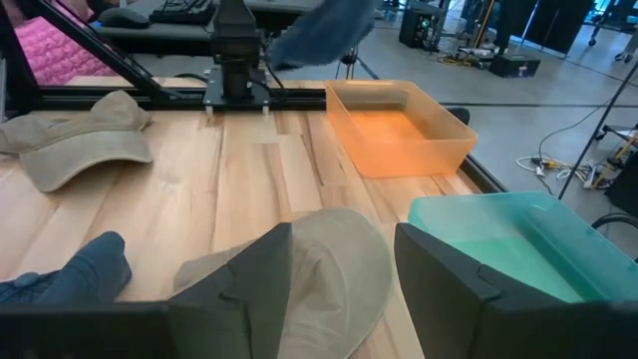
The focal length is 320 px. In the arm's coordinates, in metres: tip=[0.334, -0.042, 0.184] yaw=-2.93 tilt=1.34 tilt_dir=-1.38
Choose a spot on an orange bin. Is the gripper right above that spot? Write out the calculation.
Orange bin: pixel (397, 148)
Going straight down, the gripper lands: below the picture
Error right in the picture ≈ 0.113 m
Error up in the picture ≈ 0.326 m
Picture right, in the arm's axes = (cos(yaw), sin(yaw)) = (cos(-2.93), sin(-2.93)) = (-0.978, -0.210)
Picture up, in the arm's axes = (-sin(yaw), cos(yaw)) = (0.210, -0.978)
Move = error right * picture right + error up * picture up = 0.113 * (-0.978, -0.210) + 0.326 * (0.210, -0.978) = (-0.042, -0.343) m
Target = tip + move = (0.334, -0.042) + (-0.042, -0.343) = (0.292, -0.385) m
Length of the move = sqrt((-0.042)^2 + (-0.343)^2) = 0.346 m
Lined up (within 0.02 m)? 0.346 >= 0.02, so no
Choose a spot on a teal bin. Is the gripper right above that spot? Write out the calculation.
Teal bin: pixel (516, 230)
Going straight down, the gripper lands: below the picture
Error right in the picture ≈ 0.257 m
Error up in the picture ≈ 0.221 m
Picture right, in the arm's axes = (cos(yaw), sin(yaw)) = (cos(-2.93), sin(-2.93)) = (-0.978, -0.210)
Picture up, in the arm's axes = (-sin(yaw), cos(yaw)) = (0.210, -0.978)
Move = error right * picture right + error up * picture up = 0.257 * (-0.978, -0.210) + 0.221 * (0.210, -0.978) = (-0.205, -0.270) m
Target = tip + move = (0.334, -0.042) + (-0.205, -0.270) = (0.129, -0.312) m
Length of the move = sqrt((-0.205)^2 + (-0.270)^2) = 0.339 m
Lined up (within 0.02 m)? 0.339 >= 0.02, so no
